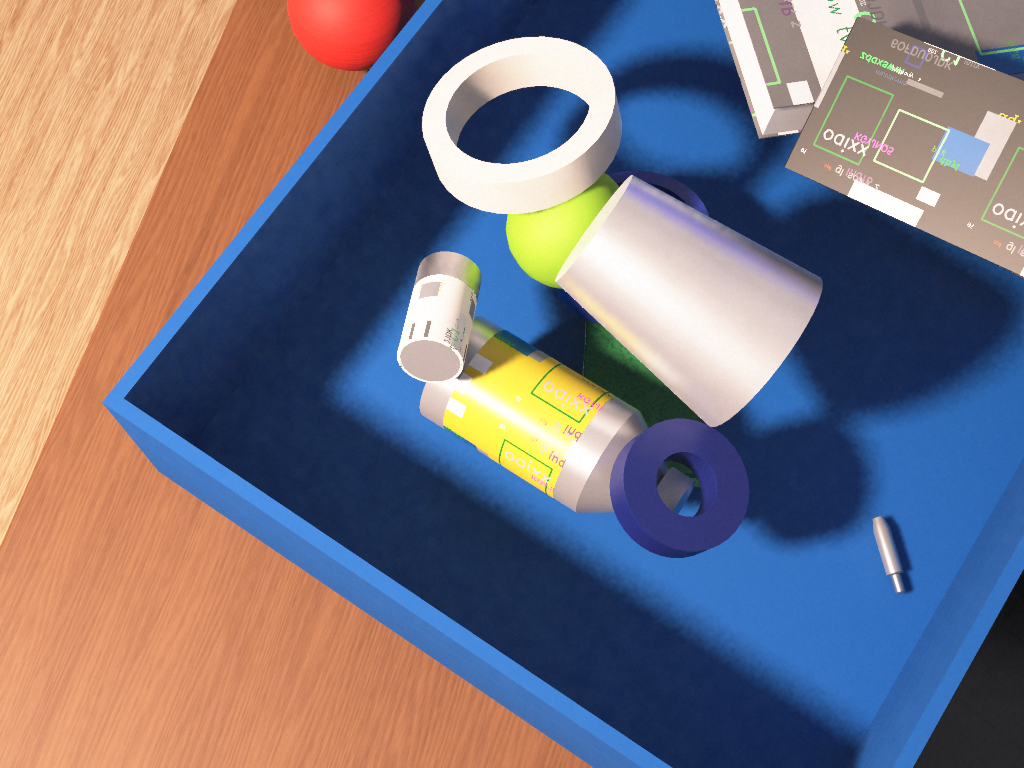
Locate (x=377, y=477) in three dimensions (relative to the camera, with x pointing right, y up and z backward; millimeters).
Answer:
(-74, -51, -796)

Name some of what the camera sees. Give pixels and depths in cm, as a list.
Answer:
- bottle [542,421]: 72.0 cm
- battery [440,318]: 70.3 cm

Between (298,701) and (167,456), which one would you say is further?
(298,701)

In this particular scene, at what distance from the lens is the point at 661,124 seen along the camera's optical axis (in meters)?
0.870

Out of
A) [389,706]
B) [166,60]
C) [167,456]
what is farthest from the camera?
[166,60]

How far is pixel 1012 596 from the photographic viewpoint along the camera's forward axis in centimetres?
78.0

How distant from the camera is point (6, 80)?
5.495 ft

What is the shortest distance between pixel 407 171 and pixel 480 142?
0.047 metres

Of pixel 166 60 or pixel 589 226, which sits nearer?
pixel 589 226

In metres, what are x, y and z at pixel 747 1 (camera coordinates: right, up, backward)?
(0.124, 0.201, -0.764)

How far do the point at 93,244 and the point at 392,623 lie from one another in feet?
3.260

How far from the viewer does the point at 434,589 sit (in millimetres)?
776

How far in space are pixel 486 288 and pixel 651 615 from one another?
0.684 ft

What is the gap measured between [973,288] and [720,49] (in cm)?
21.0

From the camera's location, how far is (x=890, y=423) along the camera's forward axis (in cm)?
80.8

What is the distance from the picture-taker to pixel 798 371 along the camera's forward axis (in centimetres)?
81.8

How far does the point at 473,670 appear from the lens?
0.704m

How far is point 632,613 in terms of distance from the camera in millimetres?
772
